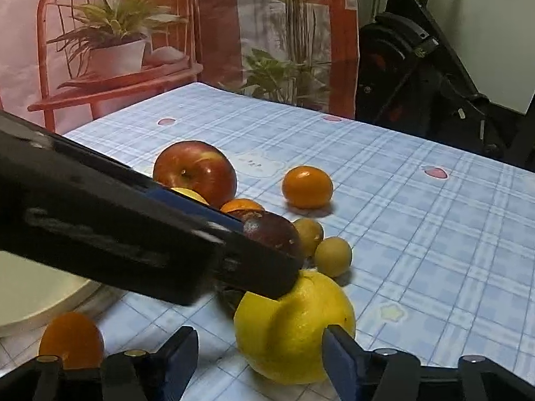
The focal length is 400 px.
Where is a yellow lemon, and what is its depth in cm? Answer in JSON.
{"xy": [280, 333], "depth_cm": 16.9}
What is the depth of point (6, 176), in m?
0.069
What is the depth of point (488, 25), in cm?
105.2
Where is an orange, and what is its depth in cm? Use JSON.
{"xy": [307, 187], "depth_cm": 32.1}
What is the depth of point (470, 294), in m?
0.246
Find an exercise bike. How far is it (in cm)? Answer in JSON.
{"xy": [415, 87], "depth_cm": 111.4}
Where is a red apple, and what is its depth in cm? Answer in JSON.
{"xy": [193, 165], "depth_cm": 30.6}
